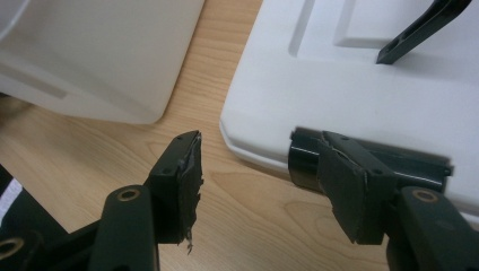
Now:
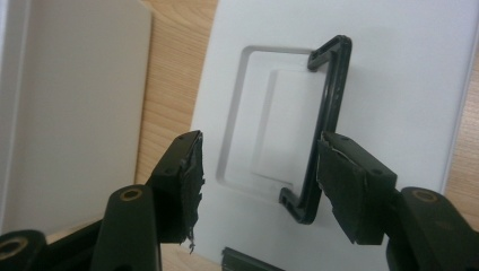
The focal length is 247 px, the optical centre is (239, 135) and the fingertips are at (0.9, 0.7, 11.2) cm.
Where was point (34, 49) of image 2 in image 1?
out of view
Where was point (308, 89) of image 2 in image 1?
out of view
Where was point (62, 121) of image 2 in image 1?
out of view
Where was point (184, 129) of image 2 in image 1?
[242, 38]
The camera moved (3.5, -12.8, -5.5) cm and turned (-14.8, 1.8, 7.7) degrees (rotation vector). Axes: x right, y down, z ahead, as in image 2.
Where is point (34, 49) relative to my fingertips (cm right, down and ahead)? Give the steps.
Match in image 1: out of view, so can't triangulate
Depth by eye ≈ 14.9 cm
Right of the camera ≈ -12.5 cm
Down from the camera ≈ -5.3 cm
From the fingertips = (right, down, depth) - fingertips = (-12.5, -5.3, 14.9) - (0.9, 0.7, 11.2) = (-13.4, -6.0, 3.7) cm
Between the fingers? no
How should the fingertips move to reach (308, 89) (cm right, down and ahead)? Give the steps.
Match in image 1: out of view, so can't triangulate
Depth by eye ≈ 17.1 cm
Right of the camera = (x - centre x) × depth / focal length = (308 - 239) × 17.1 / 247 = 4.8 cm
Down from the camera = (y - centre y) × depth / focal length = (89 - 135) × 17.1 / 247 = -3.2 cm
From the fingertips = (right, down, depth) - fingertips = (4.8, -3.2, 17.1) - (0.9, 0.7, 11.2) = (3.9, -3.9, 5.9) cm
Between the fingers? no
